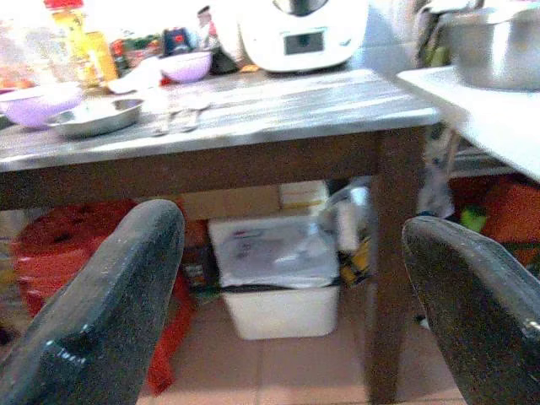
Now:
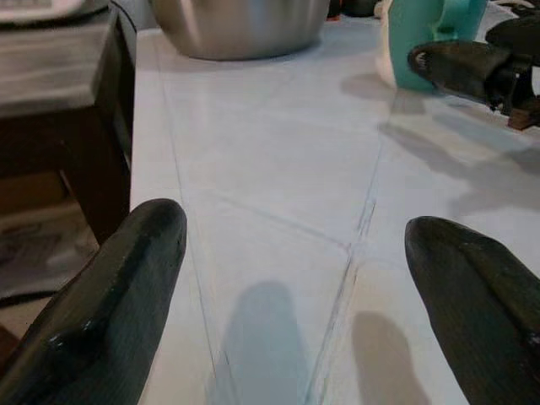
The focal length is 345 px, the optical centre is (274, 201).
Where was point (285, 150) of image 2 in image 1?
out of view
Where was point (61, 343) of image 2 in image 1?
on the gripper
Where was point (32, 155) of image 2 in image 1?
[368, 160]
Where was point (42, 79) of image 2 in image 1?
[382, 104]
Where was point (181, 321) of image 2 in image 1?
out of view
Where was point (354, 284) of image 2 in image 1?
out of view
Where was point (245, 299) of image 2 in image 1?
out of view
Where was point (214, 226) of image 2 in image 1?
out of view
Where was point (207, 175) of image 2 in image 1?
out of view
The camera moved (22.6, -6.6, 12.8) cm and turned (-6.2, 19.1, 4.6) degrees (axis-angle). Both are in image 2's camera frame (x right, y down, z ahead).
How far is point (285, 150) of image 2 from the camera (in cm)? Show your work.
Same point in image 1: out of view, so can't triangulate
Depth by eye ≈ 22.9 cm
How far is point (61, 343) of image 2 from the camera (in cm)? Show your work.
Same point in image 1: it moves with the camera, so can't triangulate
Depth by eye ≈ 5.3 cm
